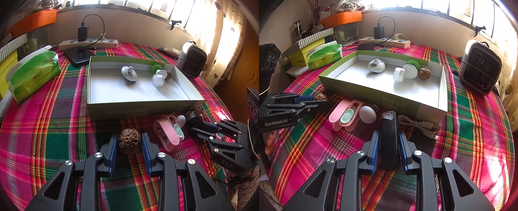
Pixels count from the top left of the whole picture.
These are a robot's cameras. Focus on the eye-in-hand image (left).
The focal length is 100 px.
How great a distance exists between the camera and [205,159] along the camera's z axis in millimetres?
130

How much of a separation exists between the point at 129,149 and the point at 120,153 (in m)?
0.020

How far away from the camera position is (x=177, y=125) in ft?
0.451

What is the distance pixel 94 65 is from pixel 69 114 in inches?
5.21

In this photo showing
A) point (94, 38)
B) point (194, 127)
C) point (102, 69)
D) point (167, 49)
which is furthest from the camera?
point (167, 49)

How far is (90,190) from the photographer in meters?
0.041

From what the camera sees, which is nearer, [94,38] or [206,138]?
[206,138]

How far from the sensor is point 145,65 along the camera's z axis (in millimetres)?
244

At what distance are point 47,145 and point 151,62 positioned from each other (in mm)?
284

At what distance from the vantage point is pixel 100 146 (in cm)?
11.6

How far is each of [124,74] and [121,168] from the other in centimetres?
16.7

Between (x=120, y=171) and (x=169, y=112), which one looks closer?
(x=120, y=171)

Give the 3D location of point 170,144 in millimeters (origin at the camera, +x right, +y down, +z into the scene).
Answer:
(57, 47, 124)

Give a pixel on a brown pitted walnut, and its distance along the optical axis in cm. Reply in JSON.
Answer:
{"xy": [129, 143], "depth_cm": 10.3}

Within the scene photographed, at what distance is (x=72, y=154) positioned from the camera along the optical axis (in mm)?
100

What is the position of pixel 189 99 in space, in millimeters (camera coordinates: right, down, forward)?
(156, -30, 227)

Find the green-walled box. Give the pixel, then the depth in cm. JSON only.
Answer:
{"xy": [142, 110], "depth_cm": 14.3}

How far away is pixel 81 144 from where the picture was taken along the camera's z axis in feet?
0.366

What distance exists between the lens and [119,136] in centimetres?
11.3
